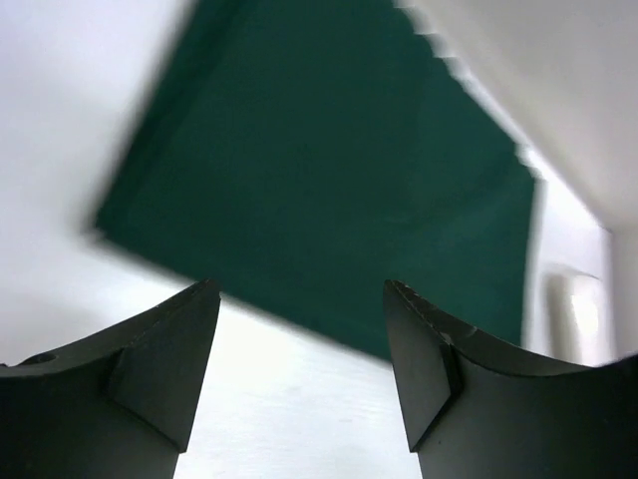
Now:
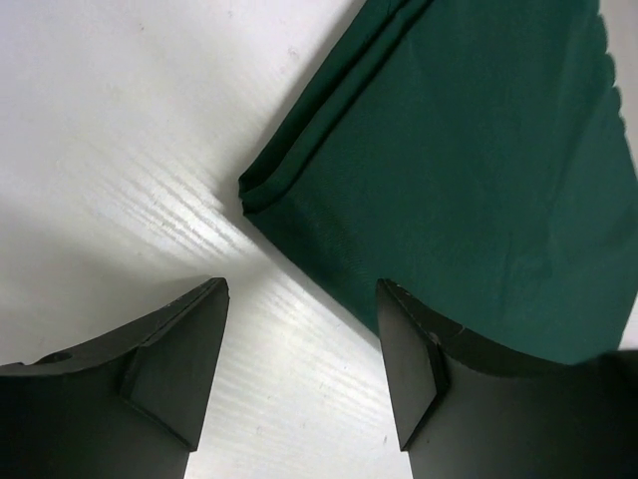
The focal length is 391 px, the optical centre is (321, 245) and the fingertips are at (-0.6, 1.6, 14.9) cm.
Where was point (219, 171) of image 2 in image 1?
[80, 204]
